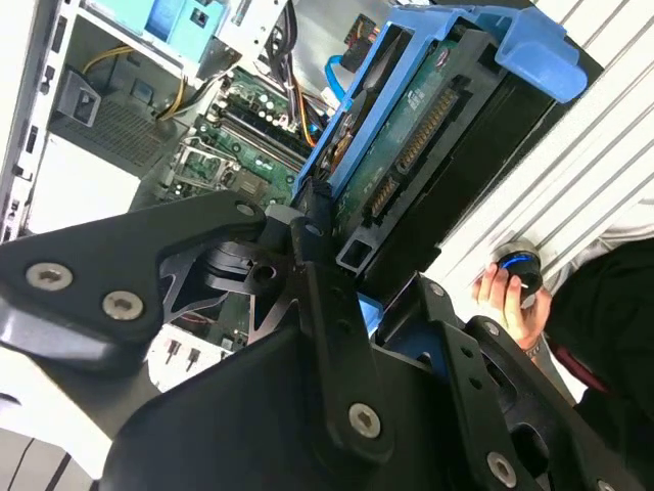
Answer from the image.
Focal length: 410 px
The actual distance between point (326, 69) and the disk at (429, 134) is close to 23.3 cm.
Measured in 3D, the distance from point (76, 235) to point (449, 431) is 7.8 cm.
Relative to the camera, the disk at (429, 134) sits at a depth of 10.9 cm.
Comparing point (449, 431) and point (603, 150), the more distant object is point (603, 150).
